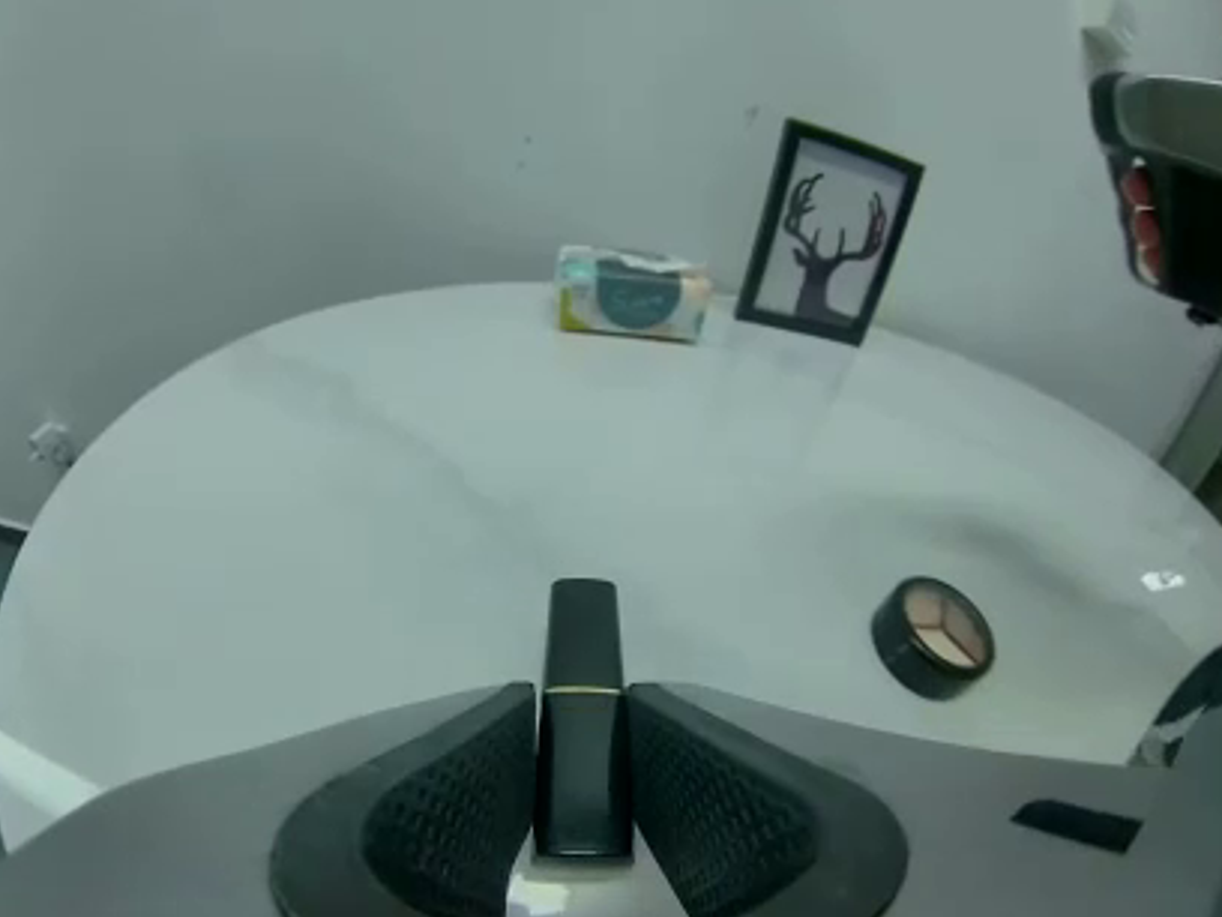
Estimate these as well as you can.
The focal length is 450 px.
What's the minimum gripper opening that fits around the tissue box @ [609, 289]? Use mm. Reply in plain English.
The tissue box @ [609, 289] measures 64 millimetres across.
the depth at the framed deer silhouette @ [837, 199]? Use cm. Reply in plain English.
The range from the camera to the framed deer silhouette @ [837, 199] is 36.6 centimetres.
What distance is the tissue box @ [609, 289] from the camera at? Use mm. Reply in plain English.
The estimated depth of the tissue box @ [609, 289] from the camera is 336 millimetres.
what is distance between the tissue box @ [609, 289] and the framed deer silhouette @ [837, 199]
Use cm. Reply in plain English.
Measured point to point, the tissue box @ [609, 289] and the framed deer silhouette @ [837, 199] are 26.5 centimetres apart.
